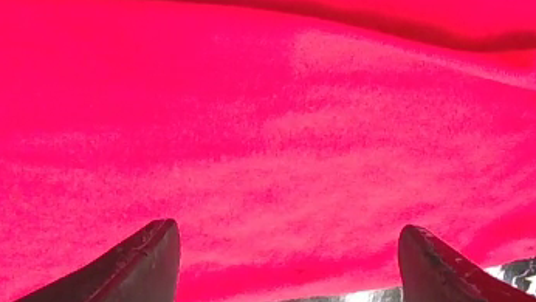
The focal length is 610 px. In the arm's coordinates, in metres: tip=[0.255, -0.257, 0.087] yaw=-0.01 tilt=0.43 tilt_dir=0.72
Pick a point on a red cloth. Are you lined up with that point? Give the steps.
Red cloth: pixel (295, 92)
Spot straight below the gripper: (224, 107)
Error right in the picture ≈ 0.025 m
Error up in the picture ≈ 0.003 m
Picture right, in the arm's axes = (cos(yaw), sin(yaw)) = (cos(-0.01), sin(-0.01)) = (1.000, -0.010)
Picture up, in the arm's axes = (-sin(yaw), cos(yaw)) = (0.010, 1.000)
Move = error right × picture right + error up × picture up = 0.025 × (1.000, -0.010) + 0.003 × (0.010, 1.000) = (0.025, 0.003) m
Goal = tip + move = (0.255, -0.257) + (0.025, 0.003) = (0.280, -0.254) m
Length of the move = √(0.025² + 0.003²) = 0.025 m
Lined up (within 0.02 m)? 0.025 ≥ 0.02, so no
